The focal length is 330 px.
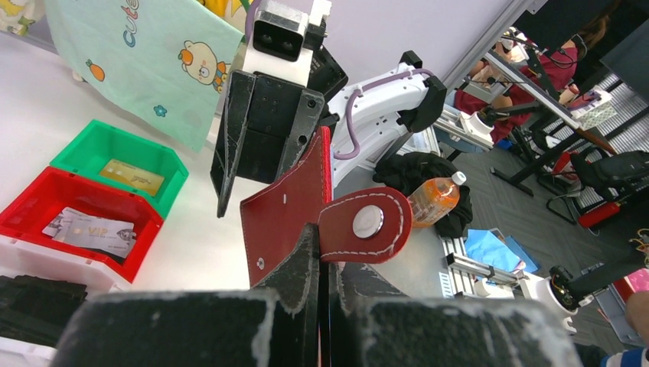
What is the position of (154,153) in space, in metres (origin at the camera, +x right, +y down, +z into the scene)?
(-0.333, -0.059, 0.624)

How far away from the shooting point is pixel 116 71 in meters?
0.604

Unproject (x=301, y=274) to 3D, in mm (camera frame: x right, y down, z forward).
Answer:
(-7, 24, 88)

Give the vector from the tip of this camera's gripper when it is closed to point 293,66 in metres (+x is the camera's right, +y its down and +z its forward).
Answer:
(-0.031, -0.127, 0.153)

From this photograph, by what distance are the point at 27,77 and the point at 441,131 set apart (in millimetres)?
1418

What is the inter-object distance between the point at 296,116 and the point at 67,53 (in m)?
0.610

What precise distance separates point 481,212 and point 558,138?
219.5cm

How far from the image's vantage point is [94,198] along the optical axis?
533mm

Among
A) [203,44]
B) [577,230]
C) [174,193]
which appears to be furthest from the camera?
[577,230]

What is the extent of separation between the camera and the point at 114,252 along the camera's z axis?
0.527m

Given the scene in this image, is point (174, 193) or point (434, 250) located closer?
point (174, 193)

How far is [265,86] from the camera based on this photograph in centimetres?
29.0

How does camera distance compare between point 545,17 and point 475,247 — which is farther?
point 475,247

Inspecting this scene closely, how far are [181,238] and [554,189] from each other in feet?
14.878

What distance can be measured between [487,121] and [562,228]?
2767 mm

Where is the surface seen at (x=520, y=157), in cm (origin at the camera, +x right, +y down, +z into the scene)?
(241.6, -34.8, 417.7)

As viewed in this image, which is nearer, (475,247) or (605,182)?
(475,247)

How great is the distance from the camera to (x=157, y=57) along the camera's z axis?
560 mm

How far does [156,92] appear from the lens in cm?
60.9

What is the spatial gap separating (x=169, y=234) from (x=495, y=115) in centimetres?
137.1

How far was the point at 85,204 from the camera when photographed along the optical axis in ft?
1.794

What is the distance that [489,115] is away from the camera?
145.6 cm

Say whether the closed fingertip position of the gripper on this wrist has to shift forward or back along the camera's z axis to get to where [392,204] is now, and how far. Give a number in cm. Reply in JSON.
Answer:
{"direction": "back", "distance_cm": 6.5}

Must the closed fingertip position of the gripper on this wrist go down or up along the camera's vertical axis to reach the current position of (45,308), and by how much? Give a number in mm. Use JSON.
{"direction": "down", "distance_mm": 149}

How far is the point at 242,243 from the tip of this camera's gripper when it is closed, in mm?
546

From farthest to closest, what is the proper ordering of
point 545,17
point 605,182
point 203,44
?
1. point 605,182
2. point 545,17
3. point 203,44

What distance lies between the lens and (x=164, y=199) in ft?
1.936
